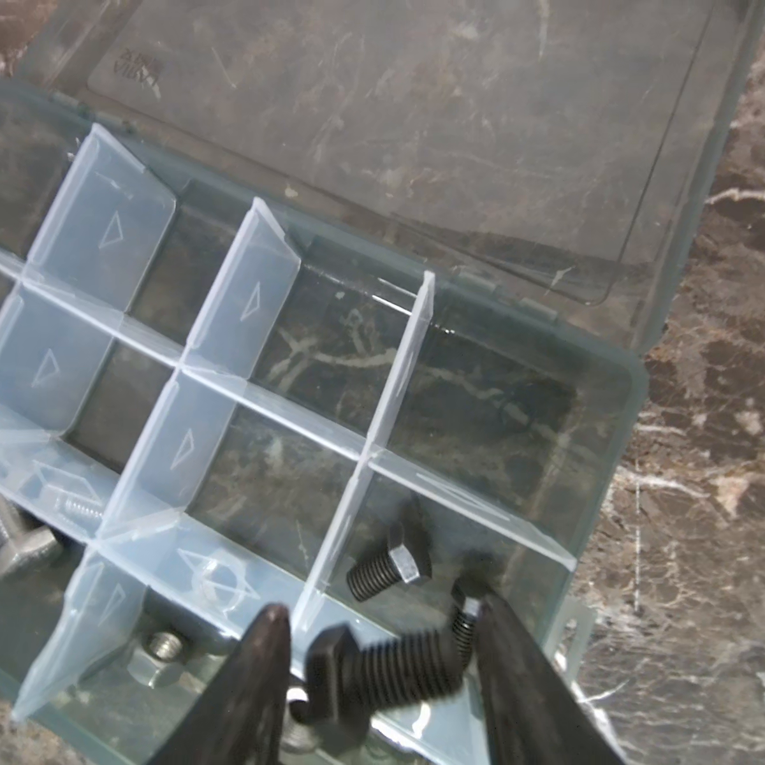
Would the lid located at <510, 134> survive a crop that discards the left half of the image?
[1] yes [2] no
1

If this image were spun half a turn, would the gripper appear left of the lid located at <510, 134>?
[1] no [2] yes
1

